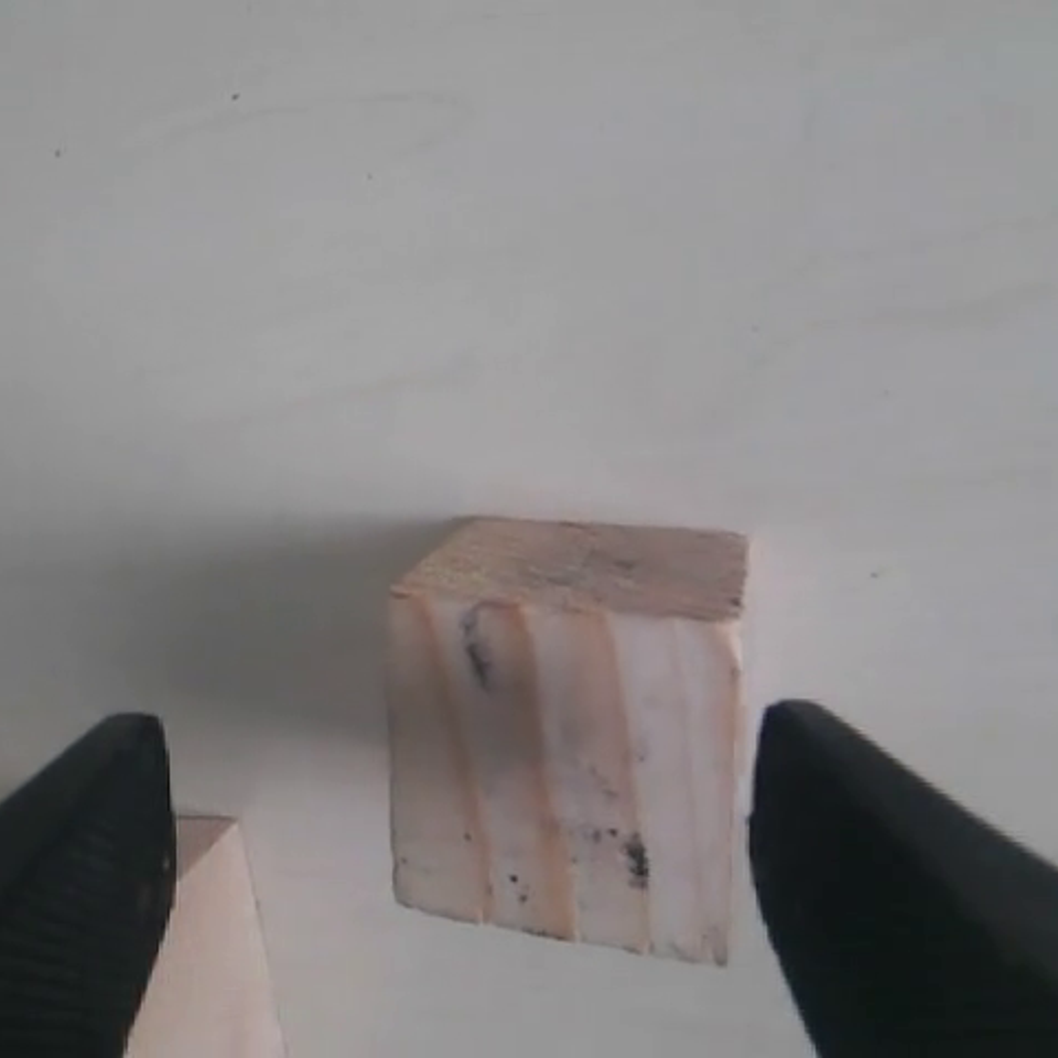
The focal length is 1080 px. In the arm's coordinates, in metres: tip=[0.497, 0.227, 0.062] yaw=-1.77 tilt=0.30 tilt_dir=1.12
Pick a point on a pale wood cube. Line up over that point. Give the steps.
Pale wood cube: pixel (567, 655)
Going straight down, the gripper lands at: (526, 667)
Offset right in the image ~ 0.005 m
Offset up in the image ~ 0.003 m
Image right, in the arm's axes = (cos(yaw), sin(yaw)) = (cos(-1.77), sin(-1.77)) = (-0.198, -0.980)
Image up, in the arm's axes = (-sin(yaw), cos(yaw)) = (0.980, -0.198)
Move = offset right * image right + offset up * image up = 0.005 * (-0.198, -0.980) + 0.003 * (0.980, -0.198) = (0.002, -0.005) m
New position = tip + move = (0.497, 0.227) + (0.002, -0.005) = (0.499, 0.222) m
Distance to move = sqrt(0.002**2 + (-0.005)**2) = 0.005 m
Lined up already (within 0.02 m)? 0.005 < 0.02, so yes
